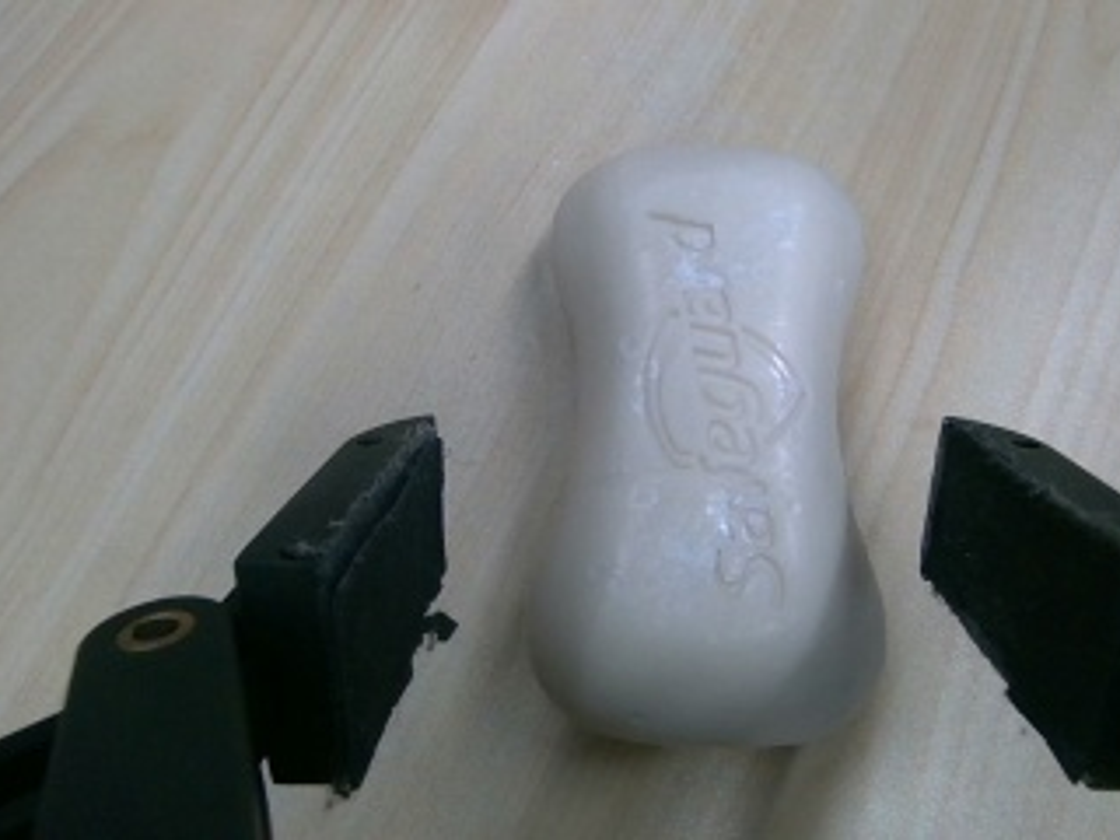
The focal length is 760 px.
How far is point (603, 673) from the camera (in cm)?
10.1
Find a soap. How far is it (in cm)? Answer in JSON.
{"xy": [712, 435], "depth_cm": 10.4}
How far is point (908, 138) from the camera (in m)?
0.150
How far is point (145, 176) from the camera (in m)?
0.154
